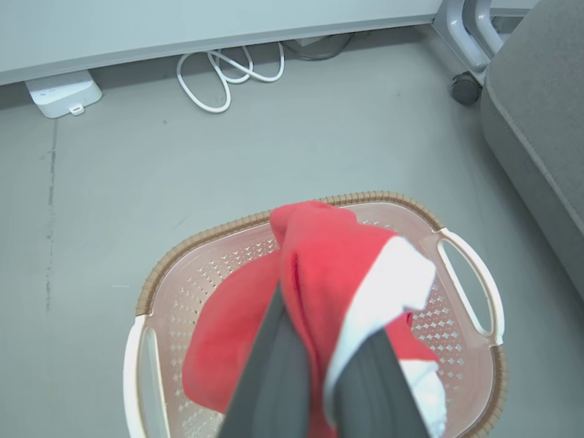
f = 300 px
Operator: i need the depth for the spot at pixel (285, 76)
Answer in centimeters.
Robot: 56.1 centimetres
Operator: What is the distance between the camera and the spot at pixel (124, 418) (centimeters)?
Robot: 34.9 centimetres
Operator: Need depth of the spot at pixel (233, 86) from the camera. Answer in centimeters.
Robot: 54.4 centimetres
